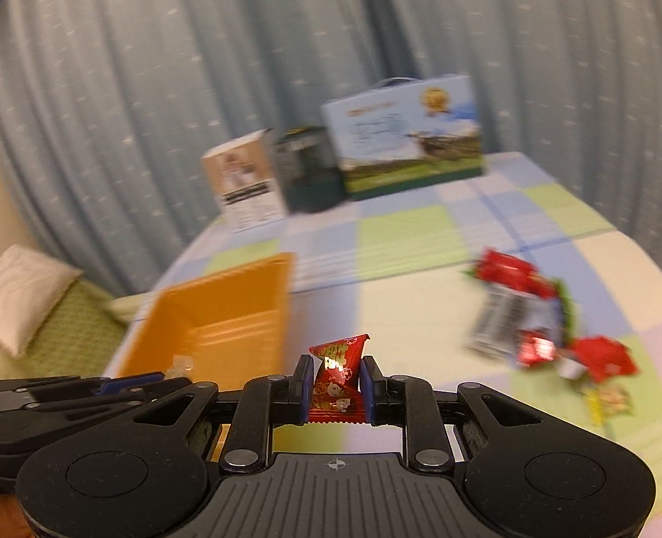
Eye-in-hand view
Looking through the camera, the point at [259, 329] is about 404 millimetres away.
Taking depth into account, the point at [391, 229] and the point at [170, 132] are 723 millimetres apart.
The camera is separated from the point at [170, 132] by 811 millimetres.
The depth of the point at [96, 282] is 1172 millimetres.
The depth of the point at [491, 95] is 645 millimetres.
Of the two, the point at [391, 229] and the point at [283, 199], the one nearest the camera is the point at [391, 229].
